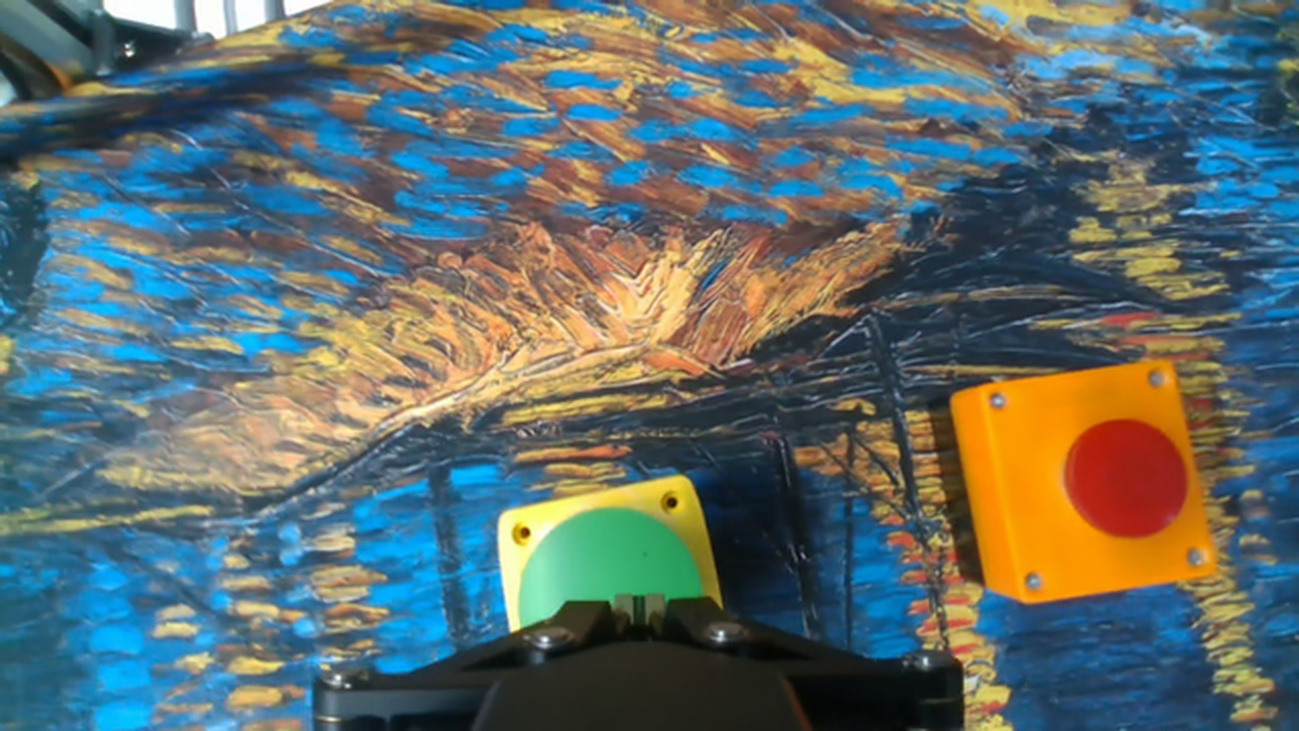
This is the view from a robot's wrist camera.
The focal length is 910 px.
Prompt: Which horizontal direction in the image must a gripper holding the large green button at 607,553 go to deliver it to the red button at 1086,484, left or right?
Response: Right

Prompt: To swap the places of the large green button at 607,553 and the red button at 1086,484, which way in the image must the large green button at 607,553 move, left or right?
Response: Right

